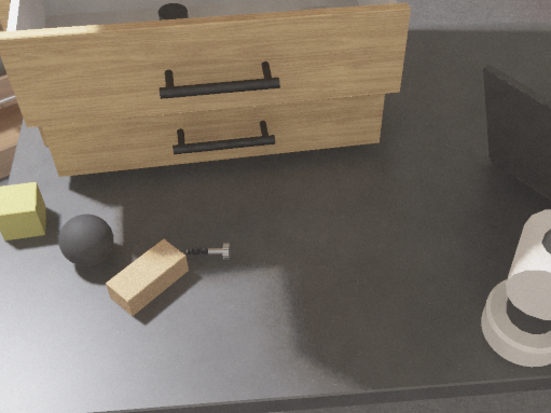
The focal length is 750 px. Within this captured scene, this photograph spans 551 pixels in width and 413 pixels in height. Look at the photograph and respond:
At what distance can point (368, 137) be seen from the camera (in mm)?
945

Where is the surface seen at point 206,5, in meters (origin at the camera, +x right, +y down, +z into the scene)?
(-0.082, -0.243, 0.930)

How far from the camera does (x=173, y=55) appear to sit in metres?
0.750

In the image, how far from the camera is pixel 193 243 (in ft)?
2.878

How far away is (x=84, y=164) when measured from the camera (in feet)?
3.002

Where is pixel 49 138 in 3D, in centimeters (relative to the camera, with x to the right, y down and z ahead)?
(-25.2, -7.6, 87.8)

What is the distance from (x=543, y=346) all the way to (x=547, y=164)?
0.726 ft

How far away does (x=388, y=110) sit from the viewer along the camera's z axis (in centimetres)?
102.1

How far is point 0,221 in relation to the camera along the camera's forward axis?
2.824 ft

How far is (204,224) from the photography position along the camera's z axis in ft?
2.935

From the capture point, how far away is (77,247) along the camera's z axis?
0.820 m

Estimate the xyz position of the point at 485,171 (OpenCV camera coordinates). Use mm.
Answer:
(268, -44, 942)

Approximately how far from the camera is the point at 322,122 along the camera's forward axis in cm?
91.5
